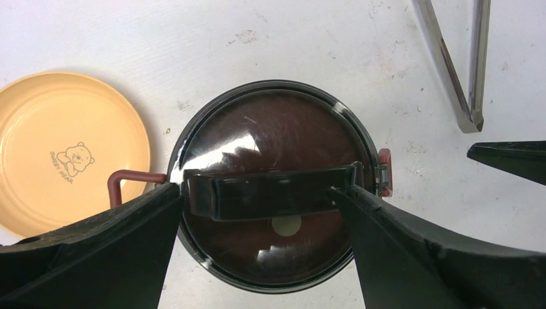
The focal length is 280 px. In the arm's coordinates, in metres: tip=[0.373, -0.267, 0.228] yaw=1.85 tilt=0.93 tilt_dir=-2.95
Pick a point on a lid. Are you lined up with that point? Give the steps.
Lid: pixel (275, 127)
Spot straight below the gripper: (262, 189)
Error right in the image ≈ 0.010 m
Error up in the image ≈ 0.038 m
Image right, in the arm's axes = (cos(yaw), sin(yaw)) = (cos(1.85), sin(1.85)) = (-0.276, 0.961)
Image up, in the arm's axes = (-sin(yaw), cos(yaw)) = (-0.961, -0.276)
Move = error right * image right + error up * image up = 0.010 * (-0.276, 0.961) + 0.038 * (-0.961, -0.276) = (-0.039, -0.001) m
New position = tip + move = (0.373, -0.267) + (-0.039, -0.001) = (0.334, -0.268) m
Length of the move = sqrt((-0.039)^2 + (-0.001)^2) = 0.039 m
Lined up (within 0.02 m)? 0.039 >= 0.02, so no
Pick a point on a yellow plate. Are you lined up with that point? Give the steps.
Yellow plate: pixel (75, 136)
Spot straight below the gripper: (262, 189)
Error right in the image ≈ -0.216 m
Error up in the image ≈ 0.048 m
Image right, in the arm's axes = (cos(yaw), sin(yaw)) = (cos(1.85), sin(1.85)) = (-0.276, 0.961)
Image up, in the arm's axes = (-sin(yaw), cos(yaw)) = (-0.961, -0.276)
Move = error right * image right + error up * image up = -0.216 * (-0.276, 0.961) + 0.048 * (-0.961, -0.276) = (0.013, -0.221) m
New position = tip + move = (0.373, -0.267) + (0.013, -0.221) = (0.386, -0.488) m
Length of the move = sqrt(0.013^2 + (-0.221)^2) = 0.221 m
Lined up (within 0.02 m)? 0.221 >= 0.02, so no
